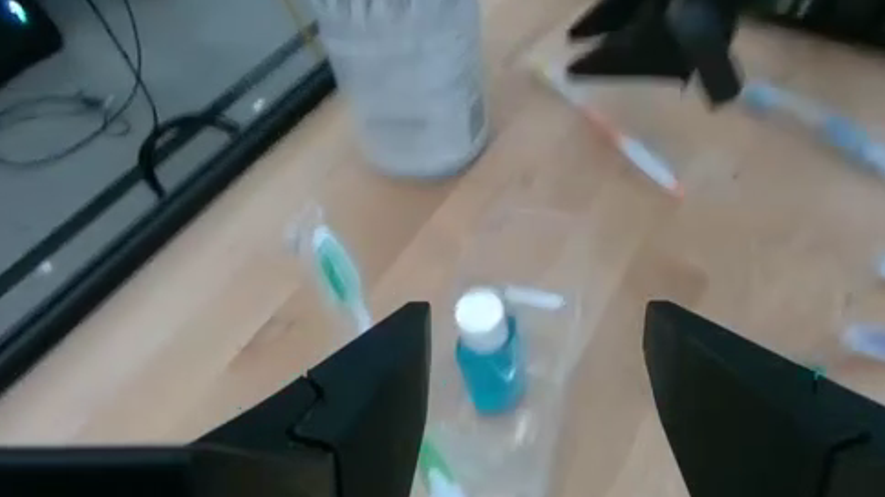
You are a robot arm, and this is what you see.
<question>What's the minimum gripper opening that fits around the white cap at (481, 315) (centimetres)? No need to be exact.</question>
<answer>2 cm.</answer>
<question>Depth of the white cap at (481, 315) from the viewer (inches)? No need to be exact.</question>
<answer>11 in.</answer>
